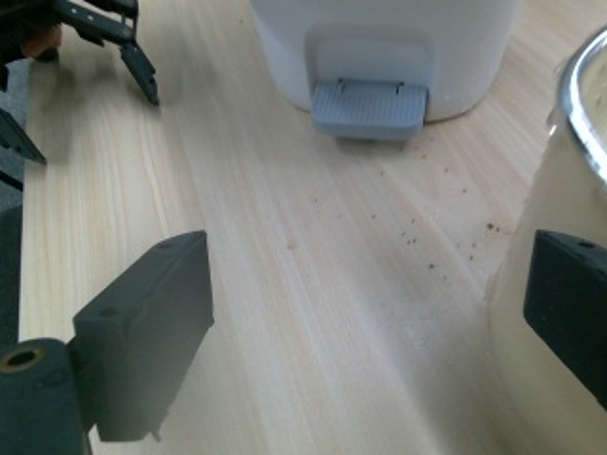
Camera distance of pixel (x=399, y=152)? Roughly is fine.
It's roughly 26 cm from the lens.
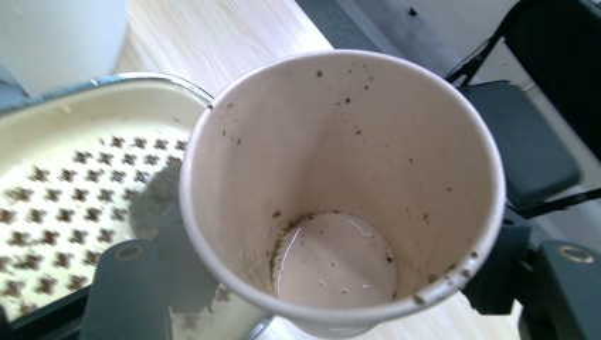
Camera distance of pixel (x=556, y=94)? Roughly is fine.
It's roughly 66 cm from the lens.
